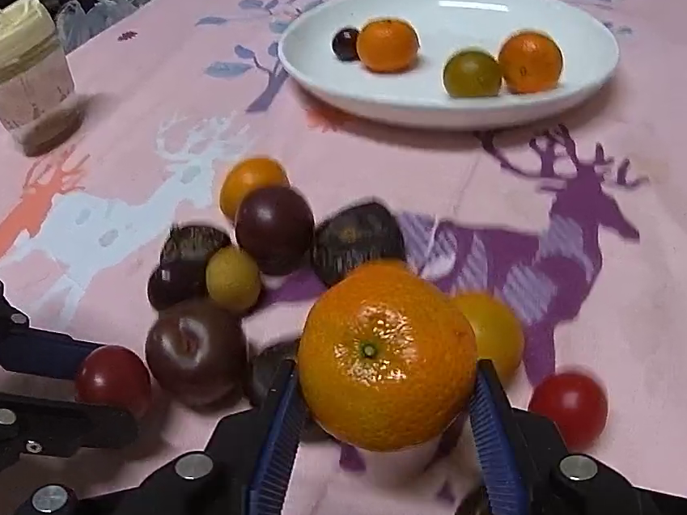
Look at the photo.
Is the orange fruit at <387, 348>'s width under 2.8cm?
No.
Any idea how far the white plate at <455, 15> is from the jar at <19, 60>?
372mm.
